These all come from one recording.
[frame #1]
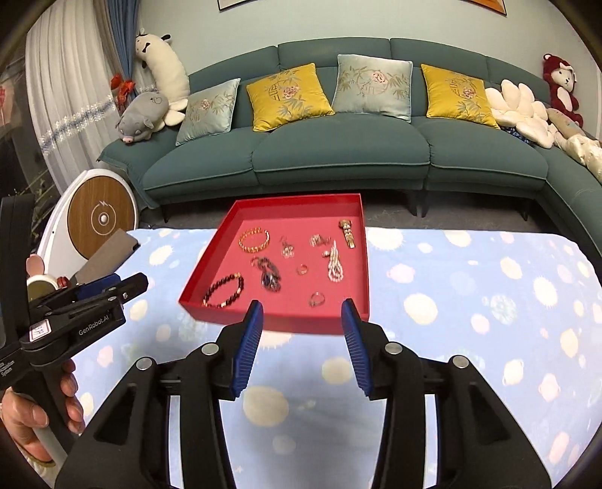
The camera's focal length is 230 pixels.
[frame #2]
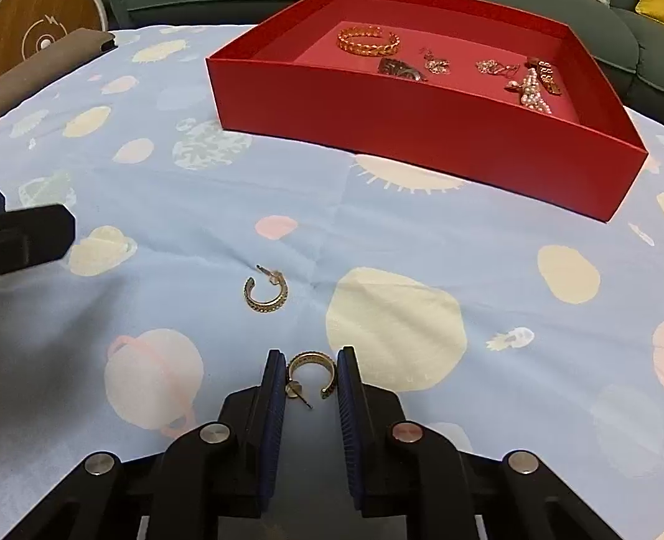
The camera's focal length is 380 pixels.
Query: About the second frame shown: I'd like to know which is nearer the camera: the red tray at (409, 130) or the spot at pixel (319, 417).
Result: the spot at pixel (319, 417)
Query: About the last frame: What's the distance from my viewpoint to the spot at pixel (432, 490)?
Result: ~2.3 inches
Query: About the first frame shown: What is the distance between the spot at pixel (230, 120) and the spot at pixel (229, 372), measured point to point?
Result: ~53.3 inches
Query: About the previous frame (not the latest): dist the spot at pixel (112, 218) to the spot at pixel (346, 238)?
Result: ~47.1 inches
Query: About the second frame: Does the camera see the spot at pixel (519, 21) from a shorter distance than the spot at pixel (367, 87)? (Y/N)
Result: N
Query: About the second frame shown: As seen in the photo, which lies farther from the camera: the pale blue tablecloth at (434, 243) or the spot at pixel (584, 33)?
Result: the spot at pixel (584, 33)
